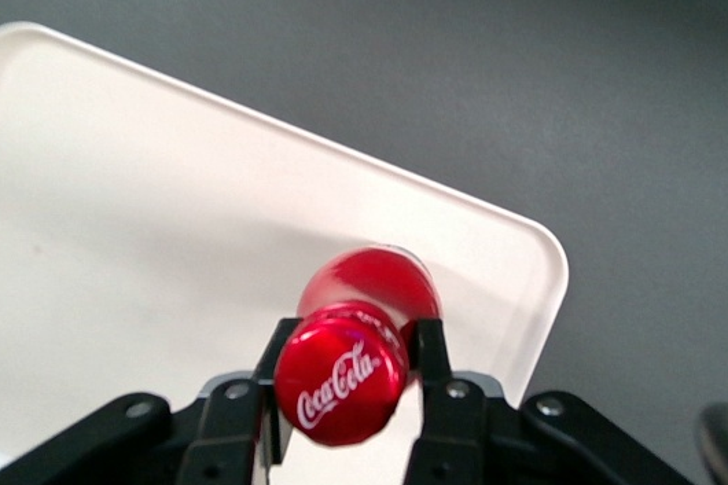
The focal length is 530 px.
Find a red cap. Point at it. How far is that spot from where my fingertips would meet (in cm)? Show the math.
Where the fingertips would meet: pixel (353, 347), depth ≈ 15.5 cm
Red cap: pixel (342, 367), depth ≈ 11.2 cm
Ahead = object depth - fingertip depth = 11.2 - 15.5 = -4.3 cm
Right of the fingertips ≈ 0.0 cm
Down from the fingertips ≈ -1.1 cm
Straight-line distance = √(ahead² + right² + down²) = √((-4.3)² + 0.0² + (-1.1)²) = 4.4 cm
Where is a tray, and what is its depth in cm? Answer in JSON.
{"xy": [138, 223], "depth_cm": 32.6}
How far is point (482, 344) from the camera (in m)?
0.335
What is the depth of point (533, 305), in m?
0.335
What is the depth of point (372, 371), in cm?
11.2
